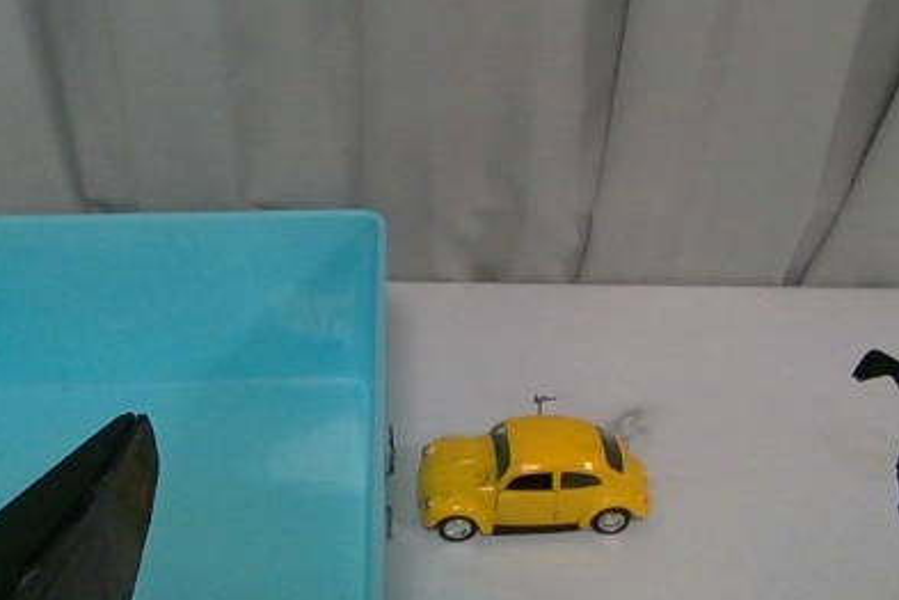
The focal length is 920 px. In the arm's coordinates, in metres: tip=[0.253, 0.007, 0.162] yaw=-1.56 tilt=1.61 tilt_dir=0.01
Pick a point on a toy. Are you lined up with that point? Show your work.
Toy: pixel (543, 472)
Where the gripper would land if lowered vertically: below the image
Error right in the image ≈ 0.047 m
Error up in the image ≈ 0.222 m
Image right, in the arm's axes = (cos(yaw), sin(yaw)) = (cos(-1.56), sin(-1.56)) = (0.011, -1.000)
Image up, in the arm's axes = (-sin(yaw), cos(yaw)) = (1.000, 0.011)
Move = error right × image right + error up × image up = 0.047 × (0.011, -1.000) + 0.222 × (1.000, 0.011) = (0.223, -0.045) m
Goal = tip + move = (0.253, 0.007) + (0.223, -0.045) = (0.476, -0.038) m
Distance to move = √(0.223² + (-0.045)²) = 0.227 m
Lined up (within 0.02 m)? 0.227 ≥ 0.02, so no
